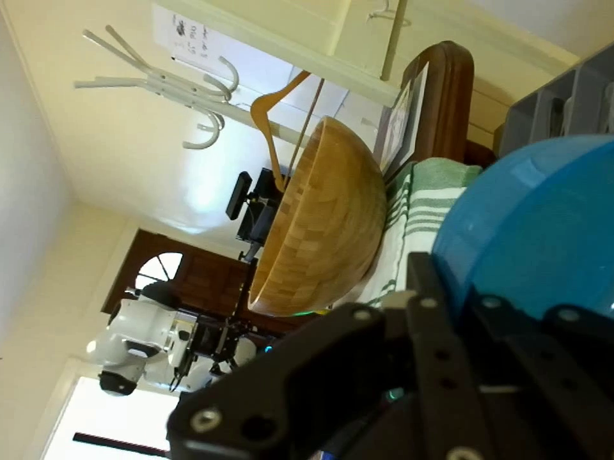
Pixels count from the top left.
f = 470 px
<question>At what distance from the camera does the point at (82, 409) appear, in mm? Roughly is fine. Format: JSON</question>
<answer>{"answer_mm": 4429}</answer>
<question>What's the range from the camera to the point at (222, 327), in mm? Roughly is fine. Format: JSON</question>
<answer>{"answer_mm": 1176}</answer>
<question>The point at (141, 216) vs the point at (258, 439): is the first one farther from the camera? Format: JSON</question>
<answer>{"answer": true}</answer>
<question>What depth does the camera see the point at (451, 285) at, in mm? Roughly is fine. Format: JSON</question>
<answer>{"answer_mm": 139}</answer>
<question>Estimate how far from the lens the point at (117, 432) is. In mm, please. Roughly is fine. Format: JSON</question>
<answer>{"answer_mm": 4435}</answer>
